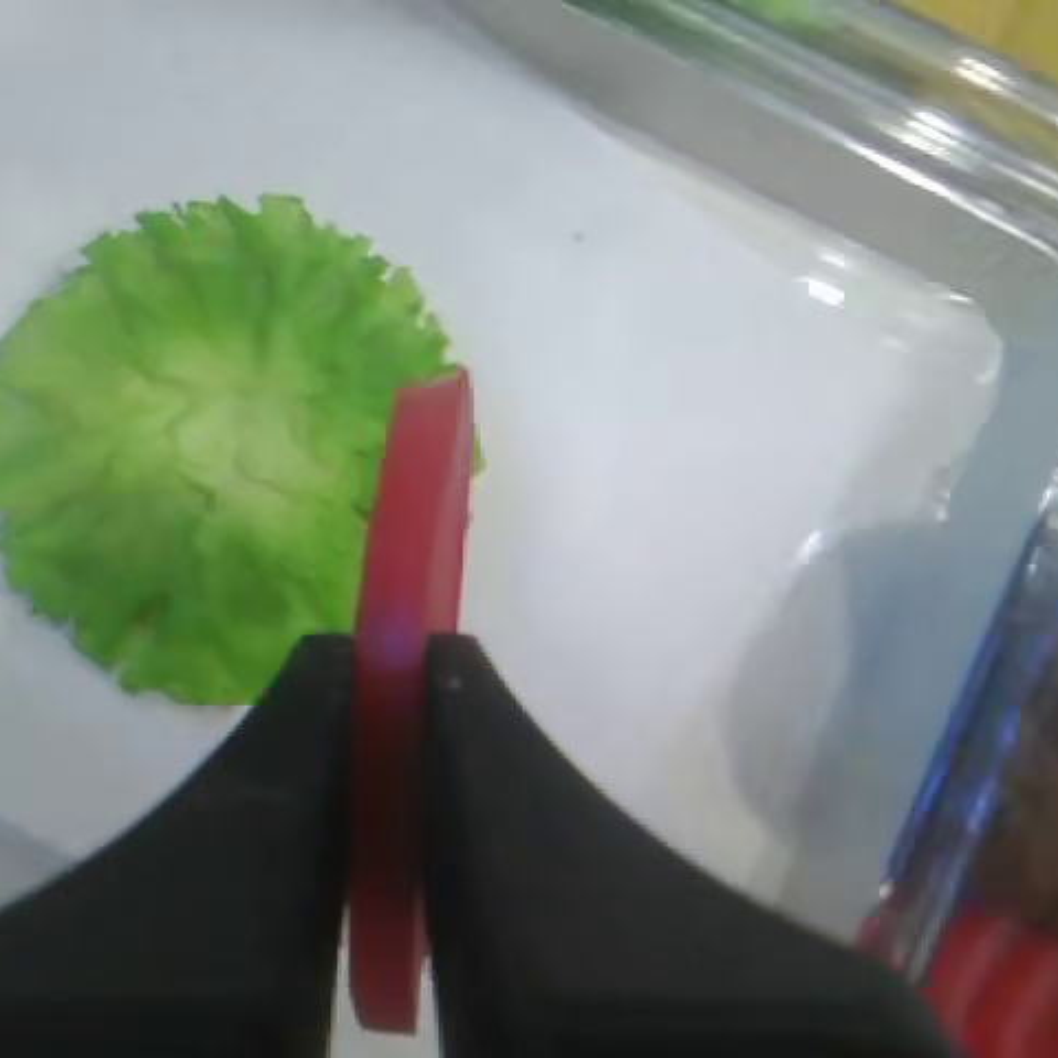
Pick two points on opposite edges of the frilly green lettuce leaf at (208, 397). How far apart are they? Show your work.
Actual size ≈ 11.7 cm
Edges: (102, 668), (288, 194)
Size in pixels = √((288 − 102)² + (668 − 194)²) = 509 px
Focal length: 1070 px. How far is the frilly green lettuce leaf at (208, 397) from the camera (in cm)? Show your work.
Distance = focal length × actual size / size in pixels = 1070 × 11.7 / 509 = 24.6 cm
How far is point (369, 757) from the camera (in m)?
0.109
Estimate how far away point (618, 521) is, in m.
0.273
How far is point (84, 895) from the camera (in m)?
0.066
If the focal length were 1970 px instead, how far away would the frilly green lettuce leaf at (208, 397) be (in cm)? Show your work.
Distance = focal length × actual size / size in pixels = 1970 × 11.7 / 509 = 45.3 cm
